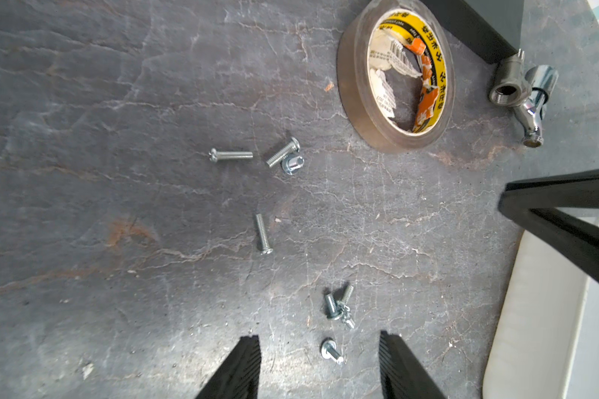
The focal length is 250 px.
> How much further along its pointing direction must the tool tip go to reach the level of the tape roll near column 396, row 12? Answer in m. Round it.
Looks like 0.14 m.
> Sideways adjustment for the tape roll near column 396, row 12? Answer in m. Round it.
Roughly 0.05 m right for the tape roll near column 396, row 12.
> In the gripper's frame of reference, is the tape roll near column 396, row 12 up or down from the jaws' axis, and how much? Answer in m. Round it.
The TCP, moving up or down in the tool frame to center on the tape roll near column 396, row 12, needs to go 0.12 m up.
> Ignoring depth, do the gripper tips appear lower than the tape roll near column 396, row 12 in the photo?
Yes.
